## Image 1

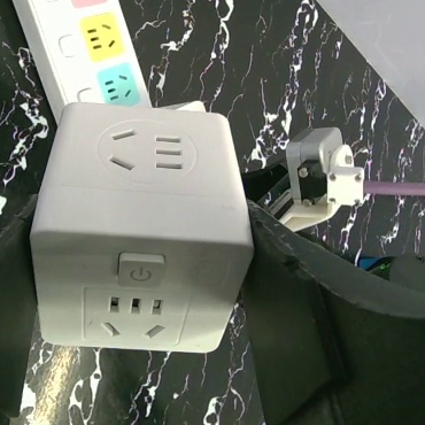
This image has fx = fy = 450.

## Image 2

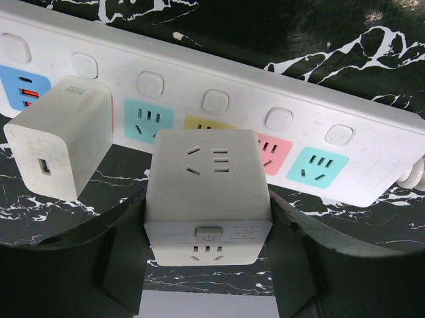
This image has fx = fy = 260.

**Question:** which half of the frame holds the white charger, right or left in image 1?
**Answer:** left

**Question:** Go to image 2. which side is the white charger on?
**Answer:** left

